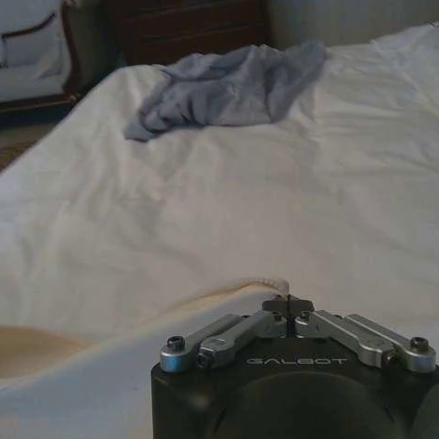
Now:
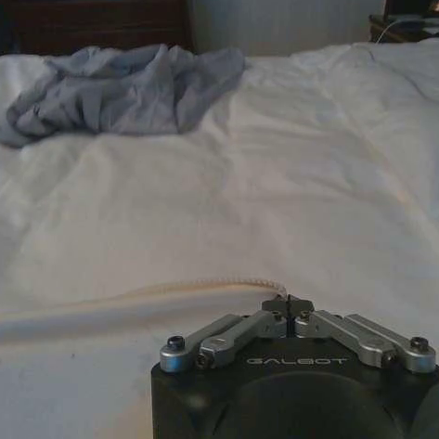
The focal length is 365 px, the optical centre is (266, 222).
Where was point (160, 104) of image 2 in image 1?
[254, 98]
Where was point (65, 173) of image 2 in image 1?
[184, 159]
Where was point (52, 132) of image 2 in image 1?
[170, 127]
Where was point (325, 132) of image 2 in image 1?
[404, 113]
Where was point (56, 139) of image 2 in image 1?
[173, 133]
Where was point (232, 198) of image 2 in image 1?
[321, 174]
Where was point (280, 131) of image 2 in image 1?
[362, 115]
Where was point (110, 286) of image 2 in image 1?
[229, 242]
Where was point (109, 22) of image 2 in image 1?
[198, 26]
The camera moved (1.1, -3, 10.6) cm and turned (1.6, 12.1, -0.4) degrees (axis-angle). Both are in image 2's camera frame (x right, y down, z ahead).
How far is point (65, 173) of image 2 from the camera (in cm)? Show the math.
In image 1: (184, 159)
Lens distortion: small
Without the rotation = (184, 159) rotated by (-1.6, -12.1, 0.4) degrees = (99, 164)
Shift in x = 99 - 65 = 34 px
Pixels from centre = 99 - 266 = -167 px
Depth = (focal length × move right - pixels from centre × move ahead) / shift = (365 × 1.1 - (-167) × 10.6) / 34 = (401.5 - (-1770.2)) / 34 = 2171.7 / 34 = 63.9 cm
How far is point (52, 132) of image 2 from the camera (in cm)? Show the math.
In image 1: (170, 127)
Lens distortion: small
Without the rotation = (170, 127) rotated by (-1.6, -12.1, 0.4) degrees = (83, 129)
Shift in x = 83 - 52 = 31 px
Pixels from centre = 83 - 266 = -183 px
Depth = (focal length × move right - pixels from centre × move ahead) / shift = (365 × 1.1 - (-183) × 10.6) / 31 = (401.5 - (-1939.8)) / 31 = 2341.3 / 31 = 75.5 cm
